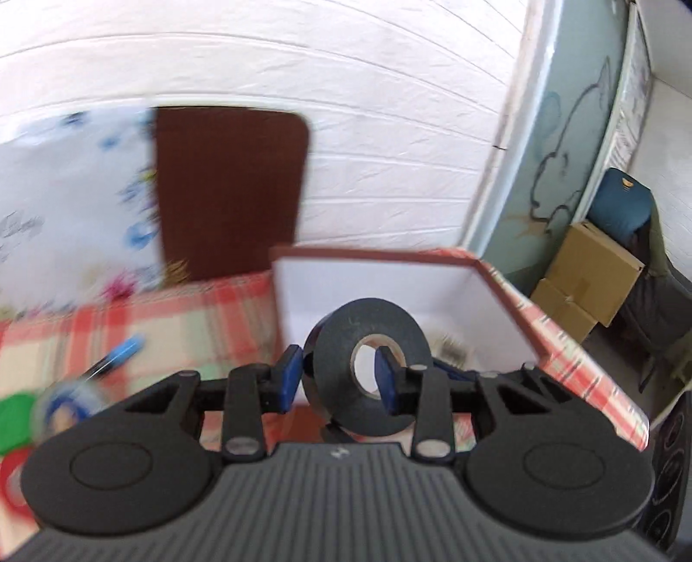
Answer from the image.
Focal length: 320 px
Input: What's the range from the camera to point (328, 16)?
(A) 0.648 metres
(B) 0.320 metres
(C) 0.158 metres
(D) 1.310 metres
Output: (B) 0.320 metres
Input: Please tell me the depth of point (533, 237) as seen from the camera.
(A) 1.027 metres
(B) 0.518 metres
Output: (A) 1.027 metres
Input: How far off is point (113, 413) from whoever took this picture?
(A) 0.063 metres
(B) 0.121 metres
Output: (A) 0.063 metres
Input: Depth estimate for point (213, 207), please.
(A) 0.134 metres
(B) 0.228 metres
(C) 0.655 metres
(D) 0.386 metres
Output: (D) 0.386 metres
